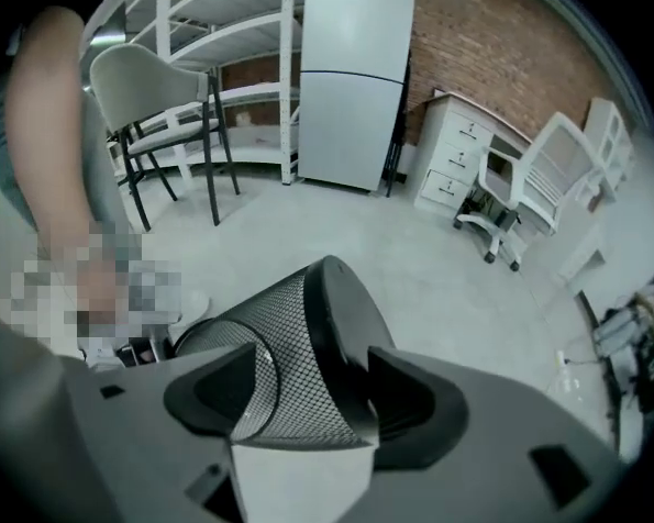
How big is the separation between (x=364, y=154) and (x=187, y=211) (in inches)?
40.45

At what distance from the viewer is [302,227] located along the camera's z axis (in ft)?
2.32

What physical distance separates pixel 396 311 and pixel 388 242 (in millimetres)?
337

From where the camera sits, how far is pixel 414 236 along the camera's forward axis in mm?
774

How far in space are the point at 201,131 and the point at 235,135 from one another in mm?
1194

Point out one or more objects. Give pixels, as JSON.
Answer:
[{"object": "office chair", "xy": [531, 186]}, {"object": "tall white cabinet", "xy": [355, 87]}, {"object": "wastebasket", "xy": [290, 341]}]

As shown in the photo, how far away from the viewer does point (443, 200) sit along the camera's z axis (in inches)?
36.81

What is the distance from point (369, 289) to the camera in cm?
52.7

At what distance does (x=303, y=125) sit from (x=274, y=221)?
1.973 ft

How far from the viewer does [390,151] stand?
0.90 meters

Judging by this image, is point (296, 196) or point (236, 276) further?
point (296, 196)

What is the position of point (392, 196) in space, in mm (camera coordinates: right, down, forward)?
(460, -454, 1089)

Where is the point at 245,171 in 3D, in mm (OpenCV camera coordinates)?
(-628, -716, 1142)

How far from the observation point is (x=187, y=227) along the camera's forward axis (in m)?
0.63

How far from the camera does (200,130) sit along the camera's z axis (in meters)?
0.42

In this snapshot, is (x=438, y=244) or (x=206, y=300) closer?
(x=206, y=300)

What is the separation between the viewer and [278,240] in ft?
2.09

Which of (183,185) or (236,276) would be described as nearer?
(236,276)
